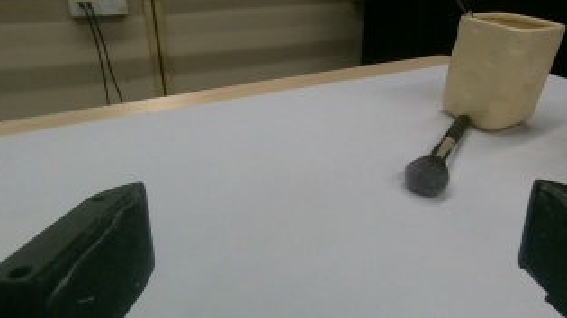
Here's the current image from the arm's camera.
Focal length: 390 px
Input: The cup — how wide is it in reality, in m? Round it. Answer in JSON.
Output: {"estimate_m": 0.10}
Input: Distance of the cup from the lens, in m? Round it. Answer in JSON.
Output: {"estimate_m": 0.37}
